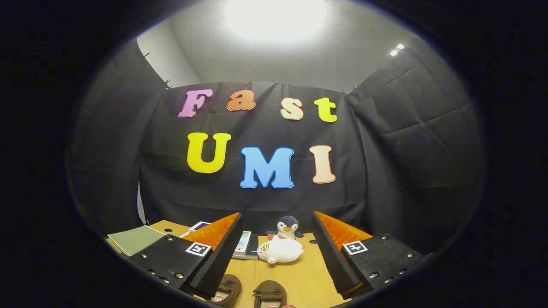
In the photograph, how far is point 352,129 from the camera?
99.0cm

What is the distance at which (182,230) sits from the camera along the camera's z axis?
0.652 metres

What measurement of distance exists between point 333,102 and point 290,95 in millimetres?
391

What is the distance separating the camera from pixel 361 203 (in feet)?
2.693

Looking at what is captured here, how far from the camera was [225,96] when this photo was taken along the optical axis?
102.2cm

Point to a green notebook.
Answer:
(133, 239)

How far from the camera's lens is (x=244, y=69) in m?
1.995

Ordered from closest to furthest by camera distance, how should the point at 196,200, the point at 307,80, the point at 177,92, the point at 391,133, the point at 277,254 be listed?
the point at 277,254
the point at 391,133
the point at 196,200
the point at 177,92
the point at 307,80

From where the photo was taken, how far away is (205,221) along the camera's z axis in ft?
2.619

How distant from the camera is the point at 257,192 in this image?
89.7 cm

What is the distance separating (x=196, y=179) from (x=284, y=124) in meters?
0.775

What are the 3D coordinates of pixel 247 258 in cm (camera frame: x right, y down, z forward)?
(-12.9, 47.8, 44.0)

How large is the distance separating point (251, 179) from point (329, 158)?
564 mm

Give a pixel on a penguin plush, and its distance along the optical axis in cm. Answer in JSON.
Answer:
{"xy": [287, 228], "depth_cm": 57.4}

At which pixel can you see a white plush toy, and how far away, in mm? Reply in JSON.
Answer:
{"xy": [280, 250], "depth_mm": 446}

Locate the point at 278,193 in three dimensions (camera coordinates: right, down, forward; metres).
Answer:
(0.005, 0.262, 0.902)

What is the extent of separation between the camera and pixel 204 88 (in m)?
1.012

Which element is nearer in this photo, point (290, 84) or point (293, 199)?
point (293, 199)

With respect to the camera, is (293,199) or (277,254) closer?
(277,254)

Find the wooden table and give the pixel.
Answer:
(308,273)

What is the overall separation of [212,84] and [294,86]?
764 mm
